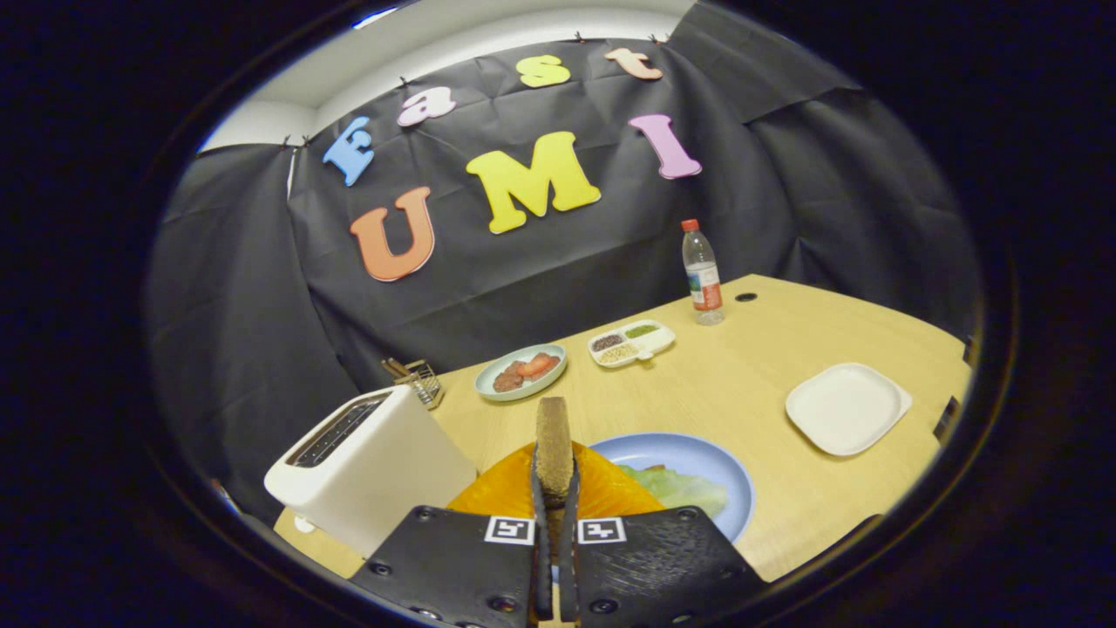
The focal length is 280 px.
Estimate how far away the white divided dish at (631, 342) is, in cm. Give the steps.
True span: about 17.1 cm
Edge pixels: (592, 356), (672, 331)
Apparent span = sqrt((672 - 592)^2 + (356 - 331)^2) = 84 px
Depth = focal length * true span / apparent span = 280 * 17.1 / 84 = 57.0 cm
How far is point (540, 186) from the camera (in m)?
0.776
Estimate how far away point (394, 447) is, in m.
0.176
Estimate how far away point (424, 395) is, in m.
0.548
